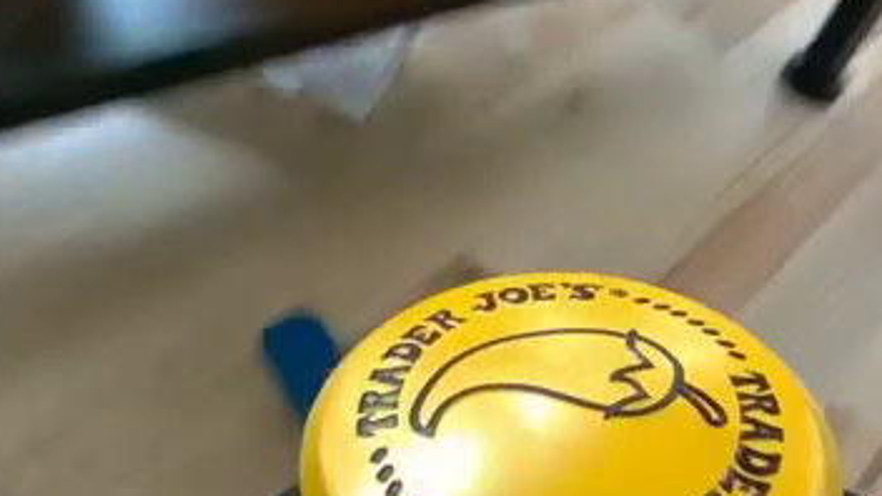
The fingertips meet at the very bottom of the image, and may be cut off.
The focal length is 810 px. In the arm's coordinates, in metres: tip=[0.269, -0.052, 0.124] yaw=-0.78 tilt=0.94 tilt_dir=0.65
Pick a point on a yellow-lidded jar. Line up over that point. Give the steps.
Yellow-lidded jar: at (570, 489)
Going straight down, the gripper lands at: (543, 486)
Offset right in the image: about -0.009 m (measured parallel to the ground, though from here the point appears right of the landing spot)
Offset up in the image: about -0.017 m
Image right, in the arm's axes = (cos(yaw), sin(yaw)) = (cos(-0.78), sin(-0.78)) = (0.711, -0.703)
Image up, in the arm's axes = (-sin(yaw), cos(yaw)) = (0.703, 0.711)
Move = offset right * image right + offset up * image up = -0.009 * (0.711, -0.703) + (-0.017) * (0.703, 0.711) = (-0.018, -0.006) m
Target = tip + move = (0.269, -0.052) + (-0.018, -0.006) = (0.251, -0.058) m
Length of the move = sqrt((-0.018)^2 + (-0.006)^2) = 0.019 m
Already lined up (within 0.02 m)? 0.019 < 0.02, so yes
